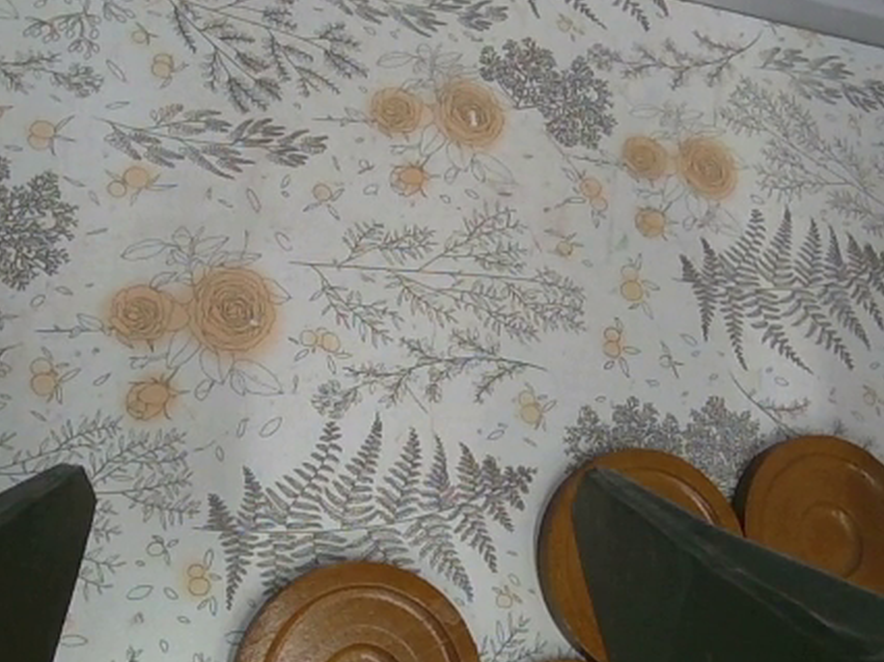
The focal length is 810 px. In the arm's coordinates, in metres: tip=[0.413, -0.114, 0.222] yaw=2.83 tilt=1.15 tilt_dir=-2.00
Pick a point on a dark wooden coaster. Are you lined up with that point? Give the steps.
Dark wooden coaster: pixel (822, 503)
Going straight down, the gripper lands at: (211, 547)
Gap right in the image ≈ 0.313 m
Gap up in the image ≈ 0.026 m
Image right, in the arm's axes = (cos(yaw), sin(yaw)) = (cos(2.83), sin(2.83)) = (-0.952, 0.307)
Image up, in the arm's axes = (-sin(yaw), cos(yaw)) = (-0.307, -0.952)
Move = gap right · image right + gap up · image up = 0.313 · (-0.952, 0.307) + 0.026 · (-0.307, -0.952) = (-0.306, 0.071) m
Goal = tip + move = (0.413, -0.114) + (-0.306, 0.071) = (0.107, -0.043) m
Length of the move = √((-0.306)² + 0.071²) = 0.314 m
Lined up (within 0.02 m)? 0.314 ≥ 0.02, so no
